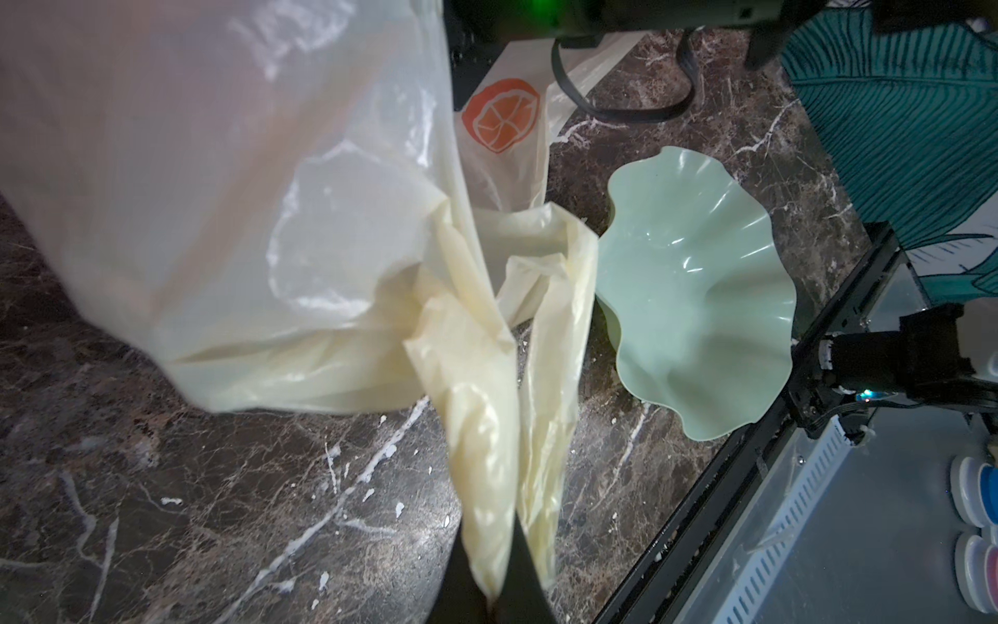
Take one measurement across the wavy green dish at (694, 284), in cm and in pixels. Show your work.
Real size ≈ 21.4 cm
Edge pixels: (644, 160), (741, 425)
Apparent size = √((741 - 644)² + (425 - 160)²) = 282 px
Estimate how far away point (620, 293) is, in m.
0.324
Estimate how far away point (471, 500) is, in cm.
7.1
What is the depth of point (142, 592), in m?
0.183
